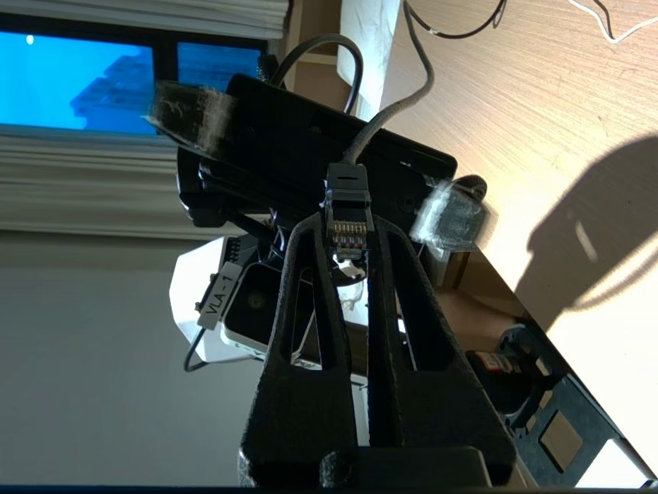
- farthest of point column 616, row 191 and point column 0, row 44: point column 0, row 44
- 3D distance between point column 616, row 191 and point column 113, row 216 (centimeters): 275.2
- nearest to cam (point column 564, row 112|point column 452, row 139): point column 564, row 112
- nearest to cam (point column 113, row 216|point column 634, row 289): point column 634, row 289
